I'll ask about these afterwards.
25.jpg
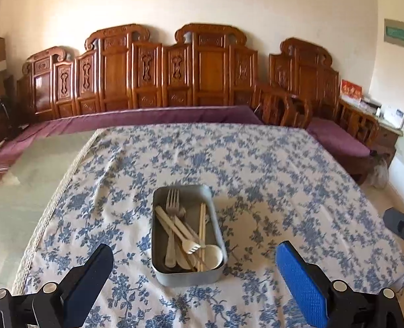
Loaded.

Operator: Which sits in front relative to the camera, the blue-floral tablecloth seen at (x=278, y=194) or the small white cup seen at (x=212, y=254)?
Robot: The small white cup
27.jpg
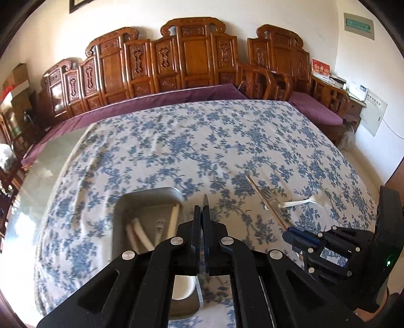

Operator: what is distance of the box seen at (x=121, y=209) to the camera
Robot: 24.6 cm
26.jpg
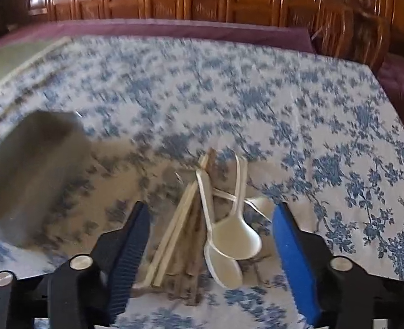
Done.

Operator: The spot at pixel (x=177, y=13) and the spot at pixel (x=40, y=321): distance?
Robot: 143.1 cm
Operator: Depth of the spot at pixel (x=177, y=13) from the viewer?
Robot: 129.4 cm
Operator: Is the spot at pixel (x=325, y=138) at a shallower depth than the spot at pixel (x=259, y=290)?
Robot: No
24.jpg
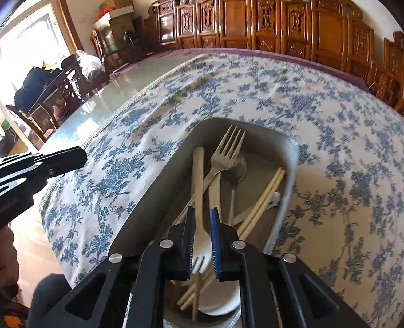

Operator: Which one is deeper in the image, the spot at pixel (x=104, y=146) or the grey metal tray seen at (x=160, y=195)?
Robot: The spot at pixel (x=104, y=146)
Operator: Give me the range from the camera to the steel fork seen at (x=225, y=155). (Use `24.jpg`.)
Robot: 19.9 cm
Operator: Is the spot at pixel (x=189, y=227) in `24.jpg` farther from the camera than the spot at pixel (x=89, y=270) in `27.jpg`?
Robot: No
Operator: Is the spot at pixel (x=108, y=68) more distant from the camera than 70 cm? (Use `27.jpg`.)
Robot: Yes
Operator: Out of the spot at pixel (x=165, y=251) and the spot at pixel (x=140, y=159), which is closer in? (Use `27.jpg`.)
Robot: The spot at pixel (x=165, y=251)
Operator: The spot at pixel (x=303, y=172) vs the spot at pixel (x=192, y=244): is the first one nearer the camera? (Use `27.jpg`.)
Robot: No
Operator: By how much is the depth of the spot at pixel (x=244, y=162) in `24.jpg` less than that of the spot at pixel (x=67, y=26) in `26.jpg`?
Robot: 112.8 cm
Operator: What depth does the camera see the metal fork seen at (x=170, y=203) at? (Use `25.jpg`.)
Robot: 43.6 cm
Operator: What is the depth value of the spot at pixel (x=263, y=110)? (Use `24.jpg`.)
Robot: 28.3 cm
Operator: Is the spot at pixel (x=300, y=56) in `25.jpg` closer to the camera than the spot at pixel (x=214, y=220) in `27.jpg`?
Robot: No
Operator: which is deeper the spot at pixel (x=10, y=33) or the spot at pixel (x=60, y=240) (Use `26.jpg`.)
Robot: The spot at pixel (x=10, y=33)
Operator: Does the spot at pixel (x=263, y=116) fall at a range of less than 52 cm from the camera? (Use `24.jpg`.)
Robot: Yes
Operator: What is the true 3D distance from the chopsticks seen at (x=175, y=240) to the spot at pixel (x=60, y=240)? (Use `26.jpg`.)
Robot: 13.8 cm
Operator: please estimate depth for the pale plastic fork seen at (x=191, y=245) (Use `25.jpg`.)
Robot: 34.2 cm
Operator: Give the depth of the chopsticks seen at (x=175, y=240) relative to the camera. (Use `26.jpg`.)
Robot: 29.6 cm
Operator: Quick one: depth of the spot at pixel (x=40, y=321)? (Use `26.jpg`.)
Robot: 21.8 cm
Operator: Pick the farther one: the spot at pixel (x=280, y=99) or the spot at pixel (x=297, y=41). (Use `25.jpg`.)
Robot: The spot at pixel (x=297, y=41)
